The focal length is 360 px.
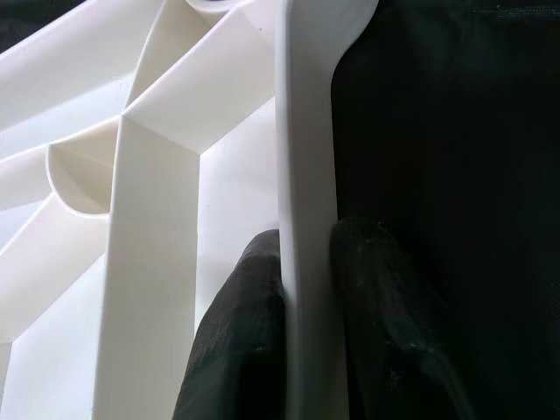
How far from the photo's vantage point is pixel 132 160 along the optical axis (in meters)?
0.123

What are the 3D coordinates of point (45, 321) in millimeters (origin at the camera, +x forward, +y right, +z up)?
(173, -117, -54)

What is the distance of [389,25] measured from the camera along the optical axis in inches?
4.47

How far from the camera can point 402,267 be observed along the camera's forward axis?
0.067m

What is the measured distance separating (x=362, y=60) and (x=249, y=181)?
57 mm

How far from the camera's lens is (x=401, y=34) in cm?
11.2

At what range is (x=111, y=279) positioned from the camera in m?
0.104

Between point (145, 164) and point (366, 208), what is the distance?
7.9cm

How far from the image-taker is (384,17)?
0.115 meters

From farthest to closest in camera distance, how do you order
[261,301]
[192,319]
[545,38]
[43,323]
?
[43,323] > [192,319] > [545,38] > [261,301]

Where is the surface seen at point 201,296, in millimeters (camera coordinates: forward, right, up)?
(129, -30, -31)

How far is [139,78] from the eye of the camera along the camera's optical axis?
0.423 feet

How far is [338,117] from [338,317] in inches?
2.55

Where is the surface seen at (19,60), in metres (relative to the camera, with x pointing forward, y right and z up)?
(0.180, -0.135, 0.077)

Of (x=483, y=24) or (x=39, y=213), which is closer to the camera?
(x=483, y=24)

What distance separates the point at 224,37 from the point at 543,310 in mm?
111

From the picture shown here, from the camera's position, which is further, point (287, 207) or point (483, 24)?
point (483, 24)

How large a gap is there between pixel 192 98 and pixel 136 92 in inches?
0.81

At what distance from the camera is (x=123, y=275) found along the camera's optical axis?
0.353 ft

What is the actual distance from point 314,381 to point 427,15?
0.356 ft

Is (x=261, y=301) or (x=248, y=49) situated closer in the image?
(x=261, y=301)

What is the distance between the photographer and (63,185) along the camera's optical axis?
0.448 ft

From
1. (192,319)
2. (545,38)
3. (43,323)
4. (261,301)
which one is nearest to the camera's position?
(261,301)
